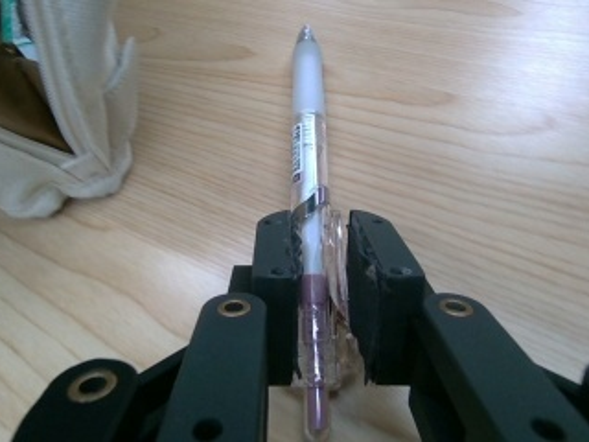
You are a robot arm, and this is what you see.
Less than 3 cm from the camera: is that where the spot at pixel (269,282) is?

no

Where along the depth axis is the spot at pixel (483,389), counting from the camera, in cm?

5.1 cm

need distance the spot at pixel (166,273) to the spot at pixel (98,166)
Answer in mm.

41 mm

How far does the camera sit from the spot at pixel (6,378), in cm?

10.9 cm

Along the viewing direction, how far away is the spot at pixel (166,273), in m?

0.120 m

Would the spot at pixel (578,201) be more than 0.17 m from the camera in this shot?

no

